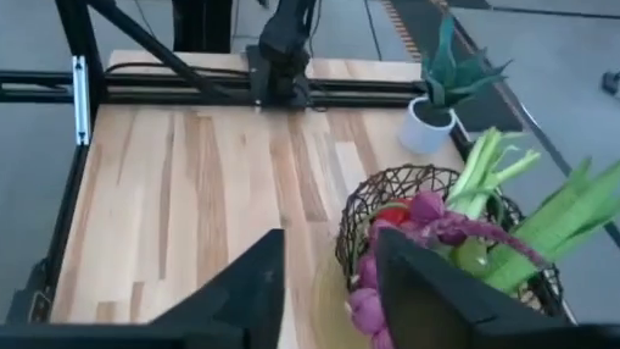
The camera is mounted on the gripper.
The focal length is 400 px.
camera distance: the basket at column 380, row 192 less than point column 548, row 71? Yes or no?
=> yes
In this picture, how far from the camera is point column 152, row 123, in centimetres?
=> 75.3 cm
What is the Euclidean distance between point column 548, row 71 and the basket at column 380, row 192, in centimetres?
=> 278.3 cm
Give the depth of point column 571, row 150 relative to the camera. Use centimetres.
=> 226.1 cm
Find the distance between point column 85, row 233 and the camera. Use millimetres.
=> 582 mm
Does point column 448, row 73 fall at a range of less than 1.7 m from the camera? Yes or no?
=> yes
